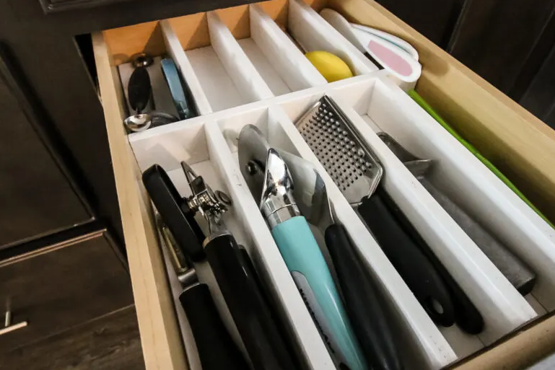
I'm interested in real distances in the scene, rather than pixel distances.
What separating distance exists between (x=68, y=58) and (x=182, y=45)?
202 millimetres

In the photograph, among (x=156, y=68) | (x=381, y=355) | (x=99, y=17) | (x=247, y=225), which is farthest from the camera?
(x=156, y=68)

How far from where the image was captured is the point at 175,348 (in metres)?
0.36

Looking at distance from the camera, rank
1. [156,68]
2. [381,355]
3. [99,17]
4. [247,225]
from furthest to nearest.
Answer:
[156,68] → [99,17] → [247,225] → [381,355]

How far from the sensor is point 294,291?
0.38 meters

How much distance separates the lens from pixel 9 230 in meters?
0.69

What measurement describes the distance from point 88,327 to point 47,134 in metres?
0.66

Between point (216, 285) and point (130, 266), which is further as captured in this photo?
point (216, 285)

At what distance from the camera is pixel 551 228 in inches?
15.9

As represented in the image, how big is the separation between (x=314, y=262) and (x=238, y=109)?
0.74 ft

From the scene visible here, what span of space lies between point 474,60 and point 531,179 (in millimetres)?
544

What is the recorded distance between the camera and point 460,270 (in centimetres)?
41

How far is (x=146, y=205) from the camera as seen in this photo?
0.47 m

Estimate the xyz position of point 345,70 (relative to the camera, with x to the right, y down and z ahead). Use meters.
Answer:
(0.10, -0.17, 0.61)

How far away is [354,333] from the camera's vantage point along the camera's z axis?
0.37 m

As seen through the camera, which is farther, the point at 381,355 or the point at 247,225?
the point at 247,225

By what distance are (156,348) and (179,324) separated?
89 millimetres

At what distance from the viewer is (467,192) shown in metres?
0.47

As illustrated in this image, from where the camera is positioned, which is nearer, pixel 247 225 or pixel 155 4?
pixel 247 225

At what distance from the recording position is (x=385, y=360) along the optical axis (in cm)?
34

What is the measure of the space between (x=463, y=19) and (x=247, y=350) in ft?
2.44

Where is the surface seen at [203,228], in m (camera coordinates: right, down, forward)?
(-0.09, 0.05, 0.49)

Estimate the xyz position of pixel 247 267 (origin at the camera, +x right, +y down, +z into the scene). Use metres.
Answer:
(-0.03, 0.08, 0.40)
